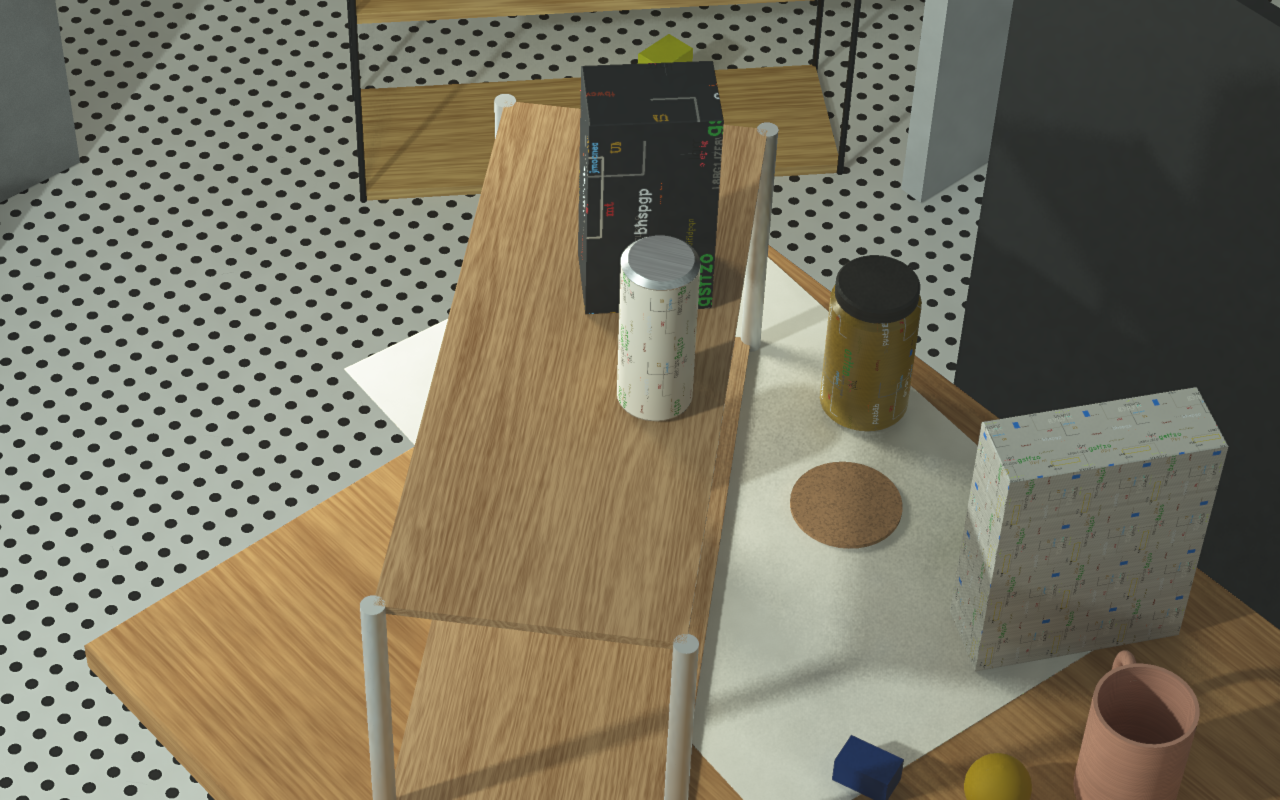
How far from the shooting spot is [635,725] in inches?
80.49

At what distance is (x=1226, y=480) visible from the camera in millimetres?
2613

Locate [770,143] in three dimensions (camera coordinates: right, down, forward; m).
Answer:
(0.101, -0.199, 2.165)

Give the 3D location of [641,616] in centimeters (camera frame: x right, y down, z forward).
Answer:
(0.1, 14.1, 182.1)

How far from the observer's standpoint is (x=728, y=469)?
2.23 m

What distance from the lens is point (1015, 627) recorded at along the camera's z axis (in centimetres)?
207.0

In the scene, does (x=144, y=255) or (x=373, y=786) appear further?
(x=144, y=255)

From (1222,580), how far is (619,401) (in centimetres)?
95.4

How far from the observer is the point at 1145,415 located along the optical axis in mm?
1995

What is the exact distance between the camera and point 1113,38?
2442 millimetres

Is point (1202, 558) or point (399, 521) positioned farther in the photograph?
point (1202, 558)

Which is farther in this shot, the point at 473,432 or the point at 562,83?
the point at 562,83

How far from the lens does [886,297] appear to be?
2.18 meters

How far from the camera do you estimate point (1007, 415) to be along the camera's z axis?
9.281ft

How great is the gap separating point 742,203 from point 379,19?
5.145ft

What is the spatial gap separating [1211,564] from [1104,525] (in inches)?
28.33

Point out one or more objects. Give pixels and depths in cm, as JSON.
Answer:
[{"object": "mug", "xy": [1139, 718], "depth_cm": 202.1}, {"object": "block", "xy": [867, 769], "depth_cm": 200.2}]

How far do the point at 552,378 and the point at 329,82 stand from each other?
6.829 feet
